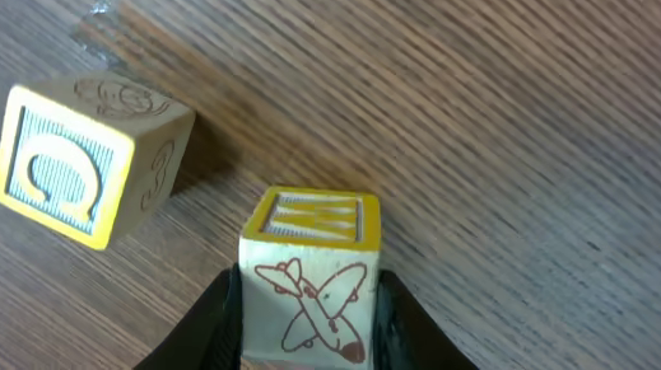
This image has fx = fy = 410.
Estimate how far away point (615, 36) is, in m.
0.09
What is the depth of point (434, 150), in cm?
10.4
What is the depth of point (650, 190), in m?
0.10
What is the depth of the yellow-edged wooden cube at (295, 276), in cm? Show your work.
True size: about 2.8 cm
Endpoints: (241, 272), (376, 282)
Size in the image = sqrt((376 - 241)^2 + (282 - 272)^2) = 135 px
Depth = focal length * true size / size in the image = 410 * 2.8 / 135 = 8.5 cm
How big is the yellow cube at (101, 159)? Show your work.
True size: about 4.1 cm
Endpoints: (5, 115), (169, 191)
Size in the image = sqrt((169 - 5)^2 + (191 - 115)^2) = 181 px
